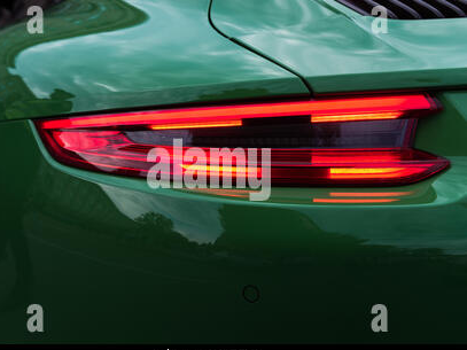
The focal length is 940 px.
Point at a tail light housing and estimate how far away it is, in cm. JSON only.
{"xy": [261, 125], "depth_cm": 120.9}
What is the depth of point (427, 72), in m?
1.182
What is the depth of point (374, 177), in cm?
119.2
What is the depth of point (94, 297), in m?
1.240
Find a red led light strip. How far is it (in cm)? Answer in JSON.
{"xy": [259, 111], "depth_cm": 120.4}
